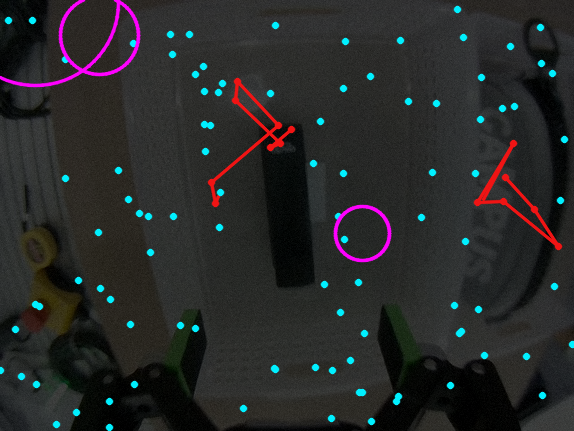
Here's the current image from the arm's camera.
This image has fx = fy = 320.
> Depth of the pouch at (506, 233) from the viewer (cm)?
Its depth is about 22.2 centimeters.
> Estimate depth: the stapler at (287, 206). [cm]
Around 21.9 centimeters.
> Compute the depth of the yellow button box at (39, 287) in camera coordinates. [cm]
Close to 37.0 centimeters.
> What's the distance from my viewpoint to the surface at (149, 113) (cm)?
Looks like 19.0 centimeters.
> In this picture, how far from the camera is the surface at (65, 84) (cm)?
Close to 22.1 centimeters.
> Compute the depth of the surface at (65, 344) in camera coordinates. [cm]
Its depth is about 43.6 centimeters.
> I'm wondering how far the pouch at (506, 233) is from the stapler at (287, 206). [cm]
Looks like 17.7 centimeters.
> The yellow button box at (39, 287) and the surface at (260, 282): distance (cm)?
Straight line: 34.7 centimeters.
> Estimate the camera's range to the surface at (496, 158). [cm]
It's about 22.2 centimeters away.
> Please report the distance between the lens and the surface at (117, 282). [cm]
Maybe 28.7 centimeters.
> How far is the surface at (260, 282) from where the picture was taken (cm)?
Estimated at 29.1 centimeters.
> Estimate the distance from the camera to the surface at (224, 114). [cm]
Looks like 24.0 centimeters.
